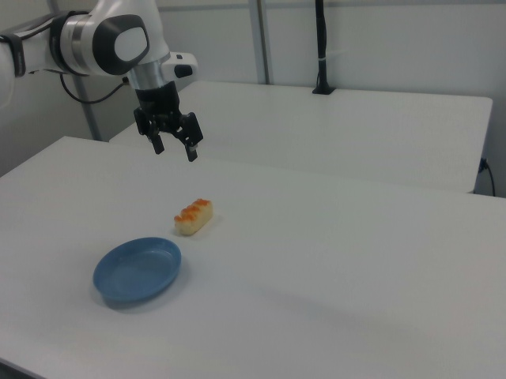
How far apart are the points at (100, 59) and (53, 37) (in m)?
0.10
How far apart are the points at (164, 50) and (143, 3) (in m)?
0.09
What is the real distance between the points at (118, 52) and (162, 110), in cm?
16.8
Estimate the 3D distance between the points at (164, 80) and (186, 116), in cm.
7.7
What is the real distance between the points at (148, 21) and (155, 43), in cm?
4.0
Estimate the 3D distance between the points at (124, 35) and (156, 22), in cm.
9.4
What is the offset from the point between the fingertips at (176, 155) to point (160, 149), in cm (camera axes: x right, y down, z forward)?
-3.8, -1.3, 1.8
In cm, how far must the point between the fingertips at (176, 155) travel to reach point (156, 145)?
4.9
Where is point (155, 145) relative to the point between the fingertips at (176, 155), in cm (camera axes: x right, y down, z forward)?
-4.5, -2.0, 0.4
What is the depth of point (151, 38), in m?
0.82
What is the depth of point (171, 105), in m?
0.91
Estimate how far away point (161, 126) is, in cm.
95.2
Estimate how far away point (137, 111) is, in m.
0.96
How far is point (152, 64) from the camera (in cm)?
84.3
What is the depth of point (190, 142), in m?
0.93
